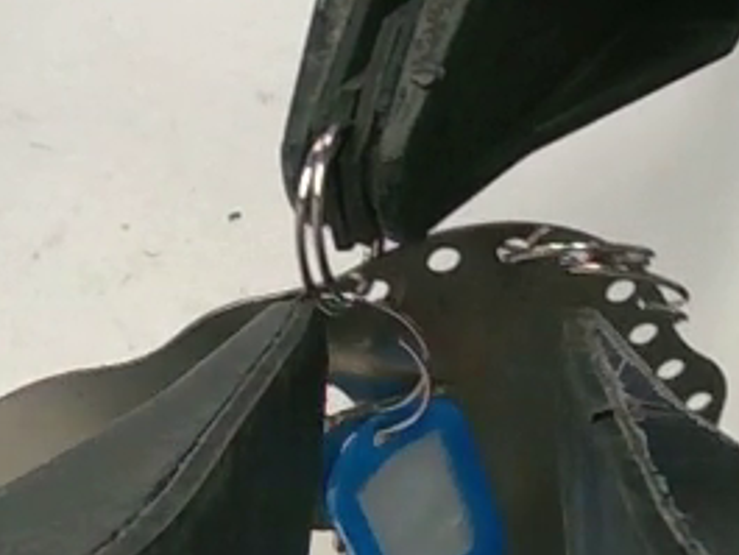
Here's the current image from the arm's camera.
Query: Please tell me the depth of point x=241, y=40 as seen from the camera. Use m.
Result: 0.776 m
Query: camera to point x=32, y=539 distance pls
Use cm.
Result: 8.0 cm
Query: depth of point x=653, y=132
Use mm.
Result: 660 mm
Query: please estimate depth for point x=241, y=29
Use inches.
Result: 31.1 in
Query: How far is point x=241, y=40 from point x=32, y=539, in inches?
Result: 28.3 in
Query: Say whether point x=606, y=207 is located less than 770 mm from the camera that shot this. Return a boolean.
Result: true
